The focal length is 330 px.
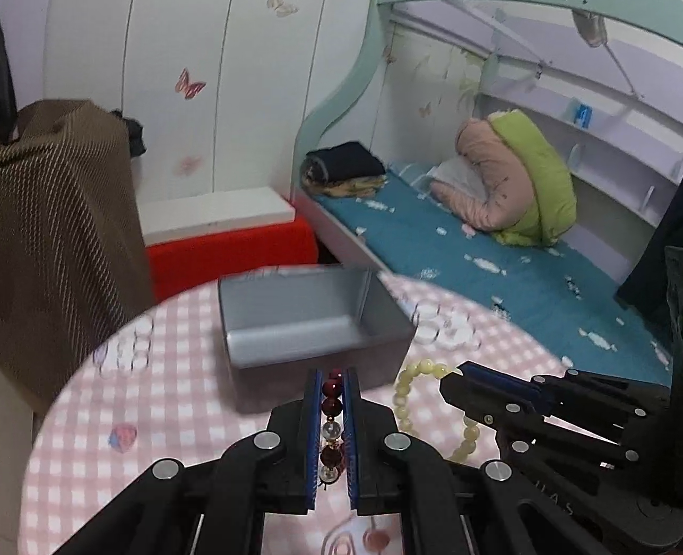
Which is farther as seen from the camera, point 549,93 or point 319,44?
point 549,93

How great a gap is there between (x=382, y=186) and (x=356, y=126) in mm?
336

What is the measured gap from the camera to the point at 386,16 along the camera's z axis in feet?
3.937

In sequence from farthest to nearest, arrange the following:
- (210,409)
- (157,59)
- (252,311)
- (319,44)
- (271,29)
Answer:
(319,44) → (271,29) → (157,59) → (252,311) → (210,409)

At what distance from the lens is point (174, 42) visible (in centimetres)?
91.2

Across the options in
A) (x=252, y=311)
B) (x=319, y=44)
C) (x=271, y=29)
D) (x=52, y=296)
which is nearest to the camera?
(x=252, y=311)

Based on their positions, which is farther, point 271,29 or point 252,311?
point 271,29

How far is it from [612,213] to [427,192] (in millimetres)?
1009

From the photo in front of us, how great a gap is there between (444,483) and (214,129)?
1457 mm

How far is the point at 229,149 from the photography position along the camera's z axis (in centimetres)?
131.0

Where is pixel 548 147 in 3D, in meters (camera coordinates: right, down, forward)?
(0.982, -0.633, 1.250)

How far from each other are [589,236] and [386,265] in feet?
4.024

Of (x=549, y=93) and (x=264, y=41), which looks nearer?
(x=264, y=41)

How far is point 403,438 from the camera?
0.079 meters

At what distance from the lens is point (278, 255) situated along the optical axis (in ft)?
4.332

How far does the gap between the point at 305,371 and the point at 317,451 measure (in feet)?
0.491

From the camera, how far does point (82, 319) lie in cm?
54.6

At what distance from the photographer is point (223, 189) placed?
1.400 meters

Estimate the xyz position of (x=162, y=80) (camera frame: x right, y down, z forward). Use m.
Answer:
(-0.695, -0.787, 0.981)

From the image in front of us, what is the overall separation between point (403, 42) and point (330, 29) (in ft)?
1.334

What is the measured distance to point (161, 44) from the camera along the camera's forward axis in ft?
2.912

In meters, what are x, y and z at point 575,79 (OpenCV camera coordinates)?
(1.278, -1.109, 1.209)

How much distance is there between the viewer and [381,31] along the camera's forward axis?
124.9 centimetres
